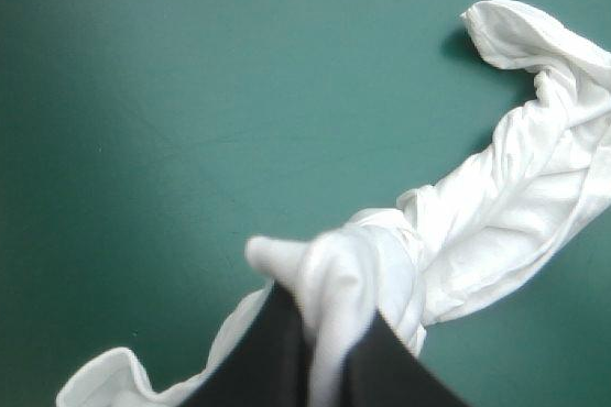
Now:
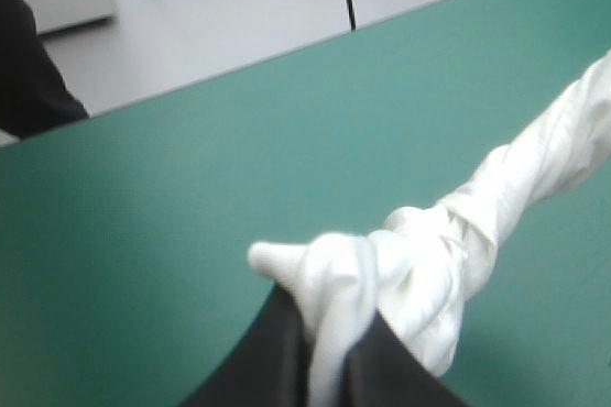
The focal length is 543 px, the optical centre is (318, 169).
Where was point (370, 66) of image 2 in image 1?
out of view
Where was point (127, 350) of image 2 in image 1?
[32, 184]
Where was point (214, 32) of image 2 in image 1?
out of view
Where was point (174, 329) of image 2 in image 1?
[98, 160]
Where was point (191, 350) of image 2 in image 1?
[122, 189]
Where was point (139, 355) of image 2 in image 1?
[50, 192]
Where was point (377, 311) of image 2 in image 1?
on the gripper
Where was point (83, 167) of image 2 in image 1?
out of view
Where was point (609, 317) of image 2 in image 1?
out of view
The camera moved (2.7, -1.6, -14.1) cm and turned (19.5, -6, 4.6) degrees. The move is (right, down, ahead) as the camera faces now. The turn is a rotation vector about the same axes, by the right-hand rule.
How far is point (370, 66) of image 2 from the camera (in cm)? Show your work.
Same point in image 1: out of view, so can't triangulate
Depth by eye ≈ 73.3 cm
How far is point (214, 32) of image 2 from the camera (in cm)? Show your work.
Same point in image 1: out of view, so can't triangulate
Depth by eye ≈ 190.1 cm
